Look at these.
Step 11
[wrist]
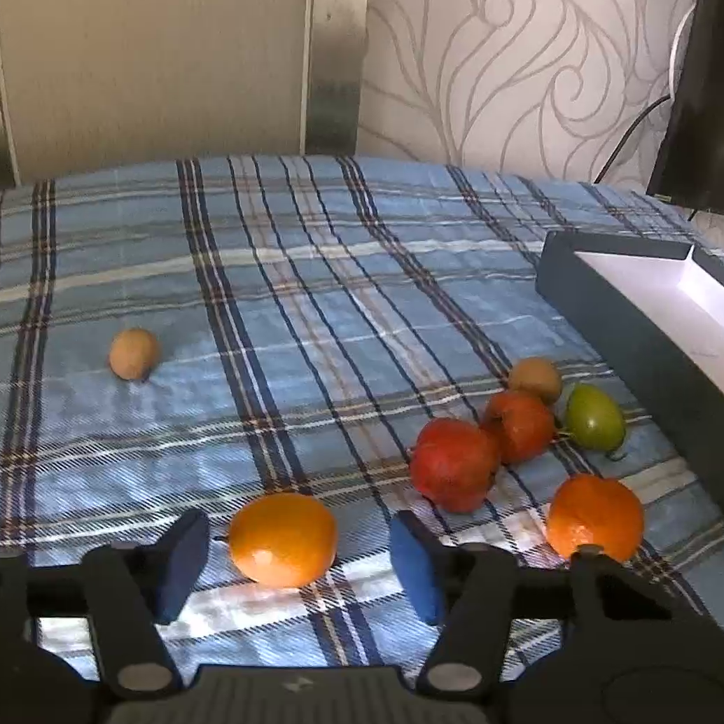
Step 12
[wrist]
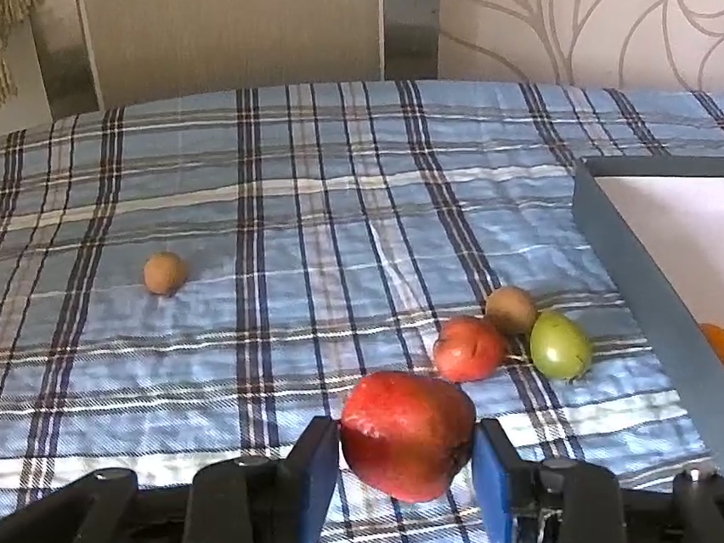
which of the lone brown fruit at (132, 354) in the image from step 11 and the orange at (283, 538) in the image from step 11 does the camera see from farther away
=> From the camera's viewpoint, the farther of the lone brown fruit at (132, 354) in the image from step 11 and the orange at (283, 538) in the image from step 11 is the lone brown fruit.
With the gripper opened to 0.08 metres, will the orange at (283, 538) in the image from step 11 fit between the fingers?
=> Yes
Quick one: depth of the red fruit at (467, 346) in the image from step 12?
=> As far as I can tell, the red fruit at (467, 346) in the image from step 12 is 0.278 metres from the camera.
